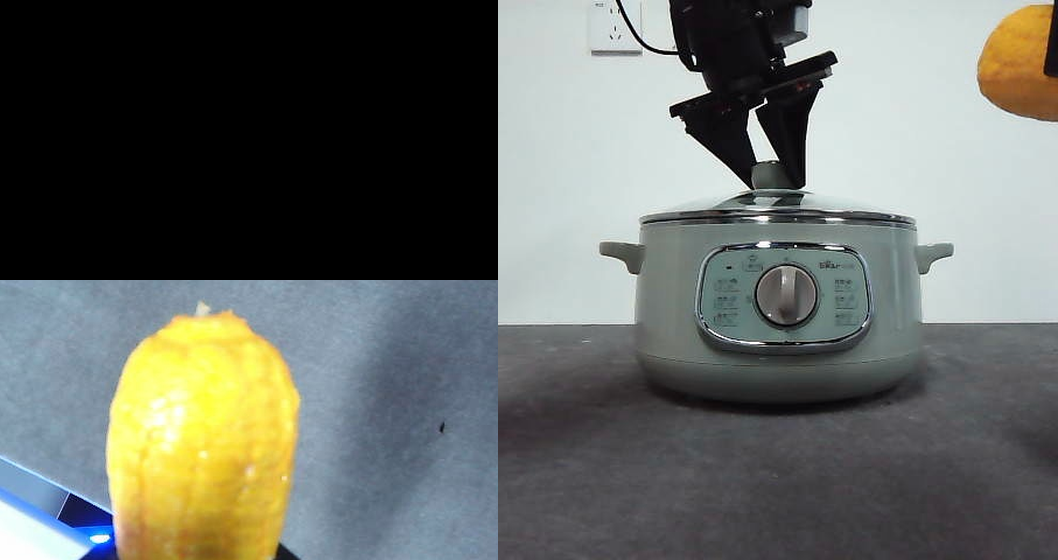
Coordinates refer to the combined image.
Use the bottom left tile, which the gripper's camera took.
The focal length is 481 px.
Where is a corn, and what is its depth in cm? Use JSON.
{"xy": [203, 495], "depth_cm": 9.4}
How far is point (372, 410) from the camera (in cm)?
28.3
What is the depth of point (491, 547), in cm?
26.8
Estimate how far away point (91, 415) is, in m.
0.32
